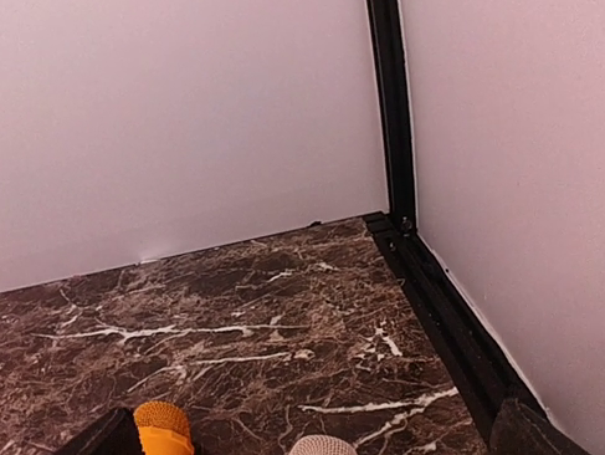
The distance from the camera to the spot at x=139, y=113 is 48.2 cm.
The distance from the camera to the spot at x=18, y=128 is 46.2 cm.
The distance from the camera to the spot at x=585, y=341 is 22.5 cm.
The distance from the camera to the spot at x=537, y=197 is 26.6 cm.
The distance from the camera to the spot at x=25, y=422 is 30.6 cm.
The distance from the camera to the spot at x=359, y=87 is 50.4 cm.
